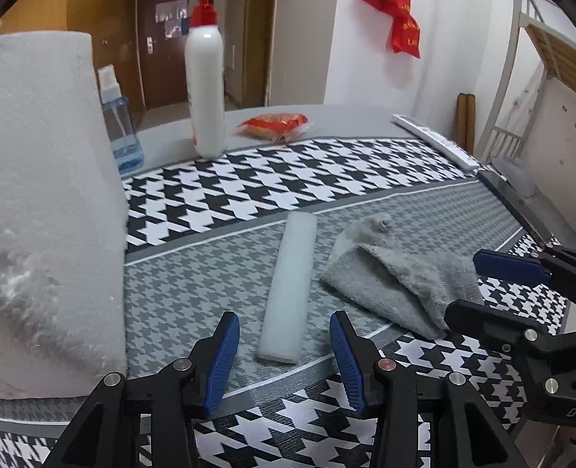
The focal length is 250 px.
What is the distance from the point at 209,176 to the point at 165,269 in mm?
113

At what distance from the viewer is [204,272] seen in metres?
0.150

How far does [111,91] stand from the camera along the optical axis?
17.4 centimetres

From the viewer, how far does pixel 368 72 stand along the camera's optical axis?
45.18 inches

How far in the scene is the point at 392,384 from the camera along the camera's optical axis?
62 mm

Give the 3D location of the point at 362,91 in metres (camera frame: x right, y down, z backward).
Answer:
(0.438, -0.848, -1.229)

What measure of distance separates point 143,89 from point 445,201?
3.792 meters

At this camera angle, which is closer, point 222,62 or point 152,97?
point 222,62

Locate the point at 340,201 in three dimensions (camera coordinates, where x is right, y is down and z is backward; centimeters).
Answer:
(4.6, -2.9, -21.3)

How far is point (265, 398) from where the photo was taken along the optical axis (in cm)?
10.0

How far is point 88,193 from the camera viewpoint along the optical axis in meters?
0.103

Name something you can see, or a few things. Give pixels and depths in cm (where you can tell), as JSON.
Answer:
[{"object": "big white foam block", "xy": [30, 214]}, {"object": "grey sock", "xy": [394, 279], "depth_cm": 13.8}, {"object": "white foam stick", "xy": [291, 279], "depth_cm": 14.3}]

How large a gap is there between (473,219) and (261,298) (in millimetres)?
247

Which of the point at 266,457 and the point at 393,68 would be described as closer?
the point at 266,457

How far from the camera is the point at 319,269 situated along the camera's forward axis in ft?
0.522

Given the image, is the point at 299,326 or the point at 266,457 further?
the point at 299,326

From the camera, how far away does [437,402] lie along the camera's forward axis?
5.6cm

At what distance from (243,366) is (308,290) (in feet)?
0.191
